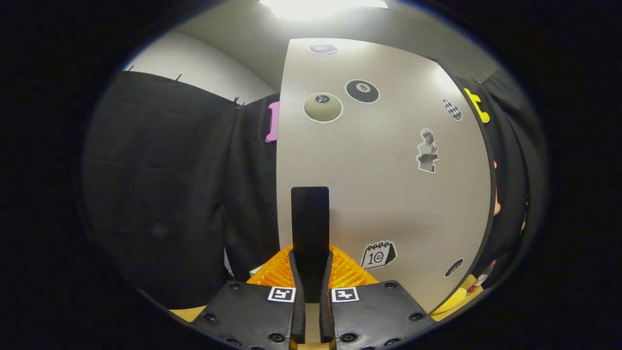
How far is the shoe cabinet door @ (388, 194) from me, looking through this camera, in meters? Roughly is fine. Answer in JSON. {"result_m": 0.18}
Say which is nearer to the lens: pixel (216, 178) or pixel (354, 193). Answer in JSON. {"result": "pixel (354, 193)"}
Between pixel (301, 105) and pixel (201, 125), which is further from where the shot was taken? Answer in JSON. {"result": "pixel (201, 125)"}
